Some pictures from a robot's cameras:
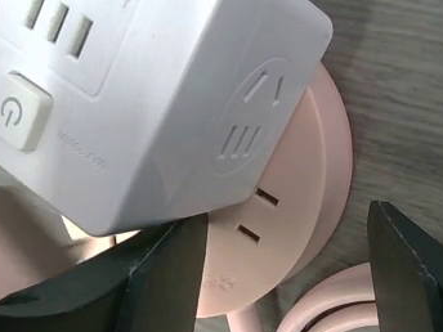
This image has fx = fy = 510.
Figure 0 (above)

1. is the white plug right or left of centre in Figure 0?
left
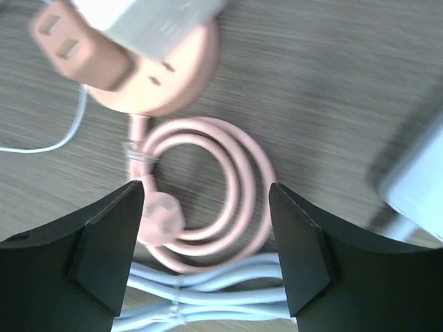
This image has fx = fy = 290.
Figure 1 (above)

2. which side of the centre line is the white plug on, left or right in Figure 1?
left
